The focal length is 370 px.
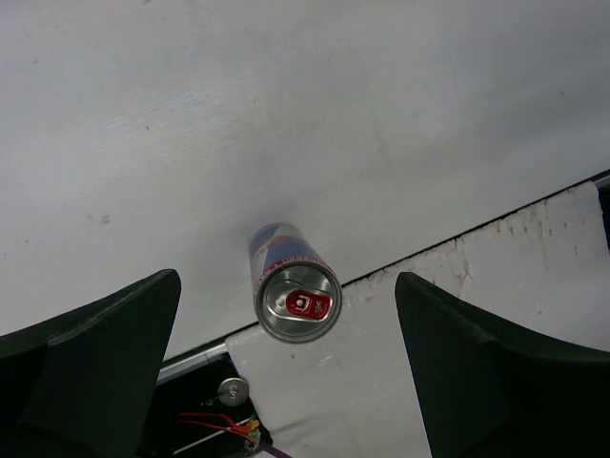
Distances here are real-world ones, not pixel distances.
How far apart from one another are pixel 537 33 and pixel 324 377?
0.380 meters

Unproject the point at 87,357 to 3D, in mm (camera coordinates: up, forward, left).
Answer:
(-29, 87, 51)

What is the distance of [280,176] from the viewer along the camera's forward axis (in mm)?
326

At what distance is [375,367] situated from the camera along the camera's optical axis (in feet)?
1.217

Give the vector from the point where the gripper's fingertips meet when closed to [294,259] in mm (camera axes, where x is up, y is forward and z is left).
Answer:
(3, 63, -2)

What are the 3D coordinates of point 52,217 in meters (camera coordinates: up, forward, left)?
(0.014, 0.303, 0.204)

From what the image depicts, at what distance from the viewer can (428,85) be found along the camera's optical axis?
33.3 centimetres

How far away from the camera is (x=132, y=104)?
0.298 m

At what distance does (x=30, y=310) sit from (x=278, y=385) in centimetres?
22.7

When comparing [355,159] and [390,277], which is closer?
[355,159]

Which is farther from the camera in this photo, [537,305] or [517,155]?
[537,305]

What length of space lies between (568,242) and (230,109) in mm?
362

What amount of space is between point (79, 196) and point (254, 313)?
0.178m

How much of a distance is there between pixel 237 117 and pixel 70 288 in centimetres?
20.4

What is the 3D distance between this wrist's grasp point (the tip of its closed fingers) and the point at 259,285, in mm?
63

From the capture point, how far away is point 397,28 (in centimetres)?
32.0

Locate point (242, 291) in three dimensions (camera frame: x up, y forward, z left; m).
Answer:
(-0.052, 0.338, 0.053)

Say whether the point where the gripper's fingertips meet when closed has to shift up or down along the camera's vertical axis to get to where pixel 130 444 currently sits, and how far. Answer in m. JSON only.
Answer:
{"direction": "down", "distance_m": 0.045}

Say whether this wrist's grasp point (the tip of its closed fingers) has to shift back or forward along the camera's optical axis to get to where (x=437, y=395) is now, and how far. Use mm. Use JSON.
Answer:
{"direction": "back", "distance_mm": 45}

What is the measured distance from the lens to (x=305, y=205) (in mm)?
334

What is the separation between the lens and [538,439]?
0.064 metres

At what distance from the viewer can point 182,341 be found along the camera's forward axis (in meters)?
0.338

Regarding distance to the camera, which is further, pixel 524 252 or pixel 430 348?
pixel 524 252

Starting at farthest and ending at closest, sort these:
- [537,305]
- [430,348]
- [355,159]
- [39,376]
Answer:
[537,305] > [355,159] > [430,348] > [39,376]

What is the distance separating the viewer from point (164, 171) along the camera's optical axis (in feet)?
1.021

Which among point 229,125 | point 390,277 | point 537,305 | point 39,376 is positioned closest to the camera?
point 39,376

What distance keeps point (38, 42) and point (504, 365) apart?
0.361m
